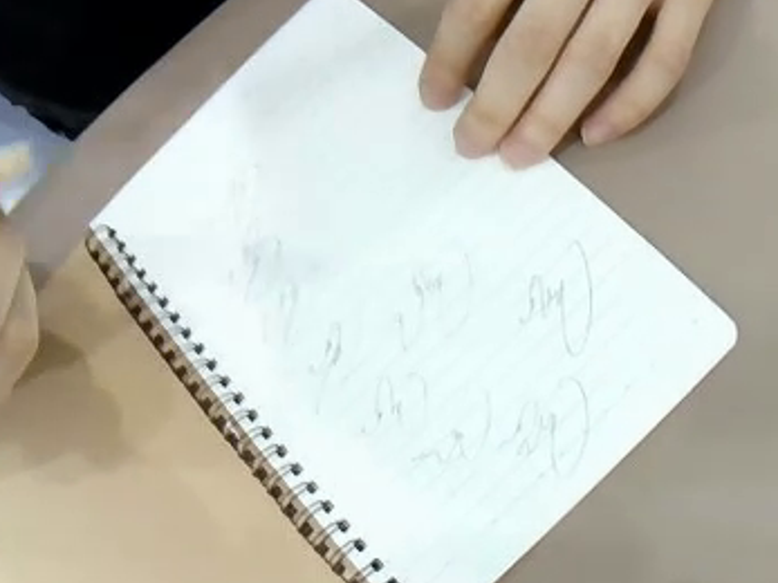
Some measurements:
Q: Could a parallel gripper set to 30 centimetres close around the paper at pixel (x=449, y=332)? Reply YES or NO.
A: YES
